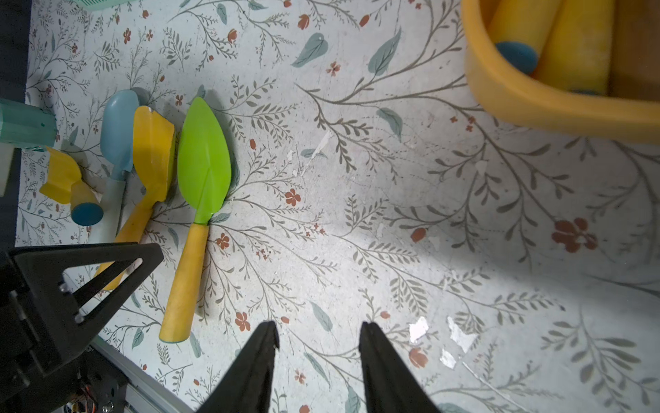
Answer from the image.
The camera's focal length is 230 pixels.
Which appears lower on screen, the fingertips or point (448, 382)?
point (448, 382)
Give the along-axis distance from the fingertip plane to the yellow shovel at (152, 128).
18.2 cm
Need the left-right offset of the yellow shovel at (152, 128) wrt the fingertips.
left: 17.5 cm
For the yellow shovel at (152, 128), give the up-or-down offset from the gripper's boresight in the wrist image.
up: 4.5 cm
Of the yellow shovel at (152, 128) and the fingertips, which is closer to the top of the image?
the yellow shovel at (152, 128)
